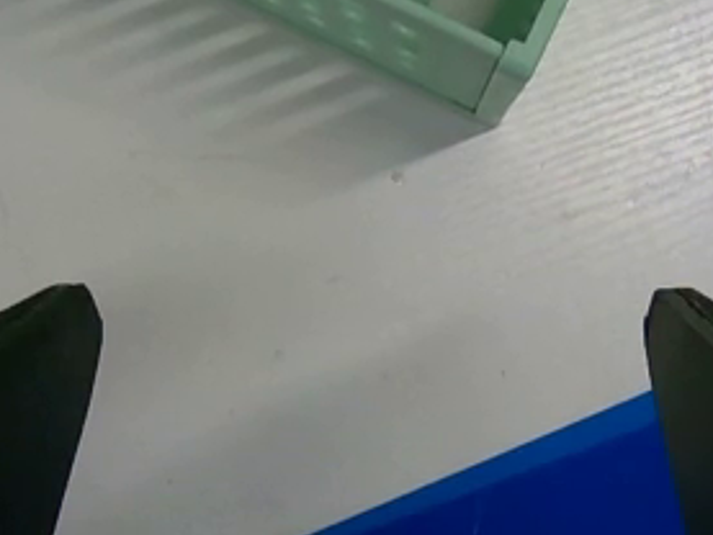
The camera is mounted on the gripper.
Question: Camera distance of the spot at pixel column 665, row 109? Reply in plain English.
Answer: The estimated depth of the spot at pixel column 665, row 109 from the camera is 0.252 meters.

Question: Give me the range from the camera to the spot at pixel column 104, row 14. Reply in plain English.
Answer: Looking through the camera, the spot at pixel column 104, row 14 is about 0.260 meters away.

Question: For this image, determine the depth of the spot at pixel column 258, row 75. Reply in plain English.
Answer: From the viewpoint of this photo, the spot at pixel column 258, row 75 is 0.258 meters away.

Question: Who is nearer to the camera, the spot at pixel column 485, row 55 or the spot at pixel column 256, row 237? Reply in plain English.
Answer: Of the spot at pixel column 256, row 237 and the spot at pixel column 485, row 55, the one nearer the lens is the spot at pixel column 485, row 55.

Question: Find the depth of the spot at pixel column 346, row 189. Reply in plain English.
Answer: In this image, the depth of the spot at pixel column 346, row 189 is roughly 0.258 meters.

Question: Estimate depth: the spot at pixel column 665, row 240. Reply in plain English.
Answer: The spot at pixel column 665, row 240 appears at a camera distance of 0.253 meters.

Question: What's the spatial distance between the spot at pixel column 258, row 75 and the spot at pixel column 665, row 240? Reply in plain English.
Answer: The spot at pixel column 258, row 75 and the spot at pixel column 665, row 240 are 0.112 meters apart.

